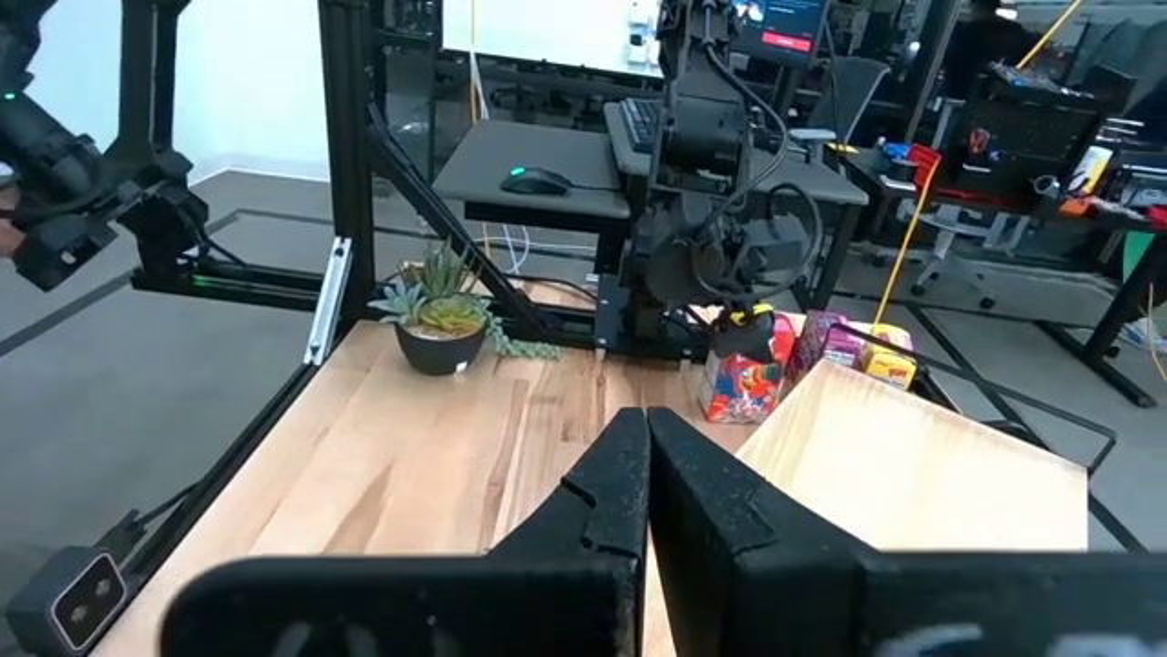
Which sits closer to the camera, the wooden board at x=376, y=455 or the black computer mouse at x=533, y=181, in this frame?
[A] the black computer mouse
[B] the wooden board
B
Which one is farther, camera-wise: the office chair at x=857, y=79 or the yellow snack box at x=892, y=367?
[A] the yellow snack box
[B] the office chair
B
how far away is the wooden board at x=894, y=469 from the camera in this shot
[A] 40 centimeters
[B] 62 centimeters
A
